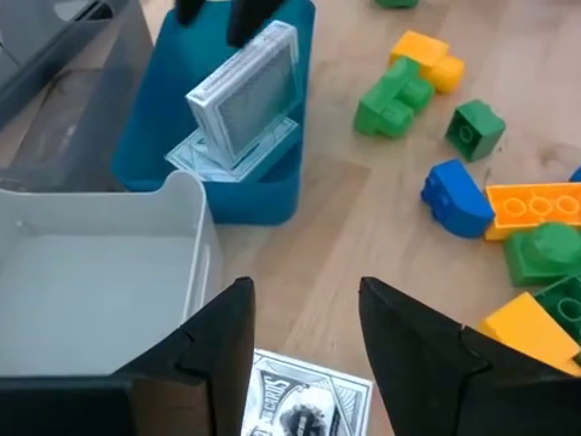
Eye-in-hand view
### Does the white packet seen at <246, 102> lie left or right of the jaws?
Pretty sure it's left.

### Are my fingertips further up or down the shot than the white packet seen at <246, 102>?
The fingertips are further down in the shot.

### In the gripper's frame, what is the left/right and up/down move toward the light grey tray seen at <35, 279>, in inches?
It's 7.4in to the left and 3.5in down.

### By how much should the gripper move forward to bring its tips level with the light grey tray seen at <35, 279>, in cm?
16.9cm ahead.

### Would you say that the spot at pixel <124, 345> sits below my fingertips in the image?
Yes.

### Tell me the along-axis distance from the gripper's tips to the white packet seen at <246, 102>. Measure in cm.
19.1cm ahead.

